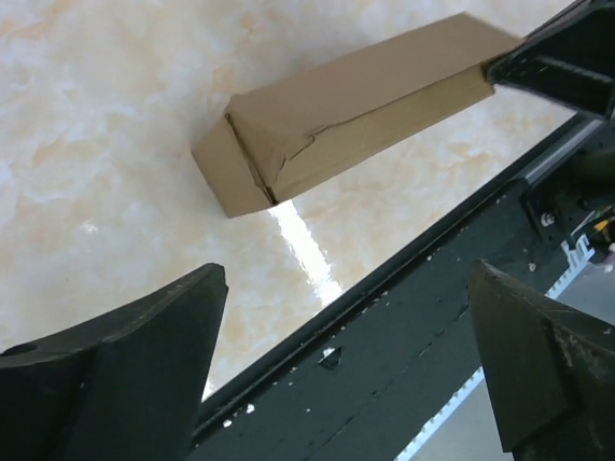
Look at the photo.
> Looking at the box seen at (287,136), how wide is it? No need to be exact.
6 cm
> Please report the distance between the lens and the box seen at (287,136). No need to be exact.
18 cm
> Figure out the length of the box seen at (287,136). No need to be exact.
21 cm
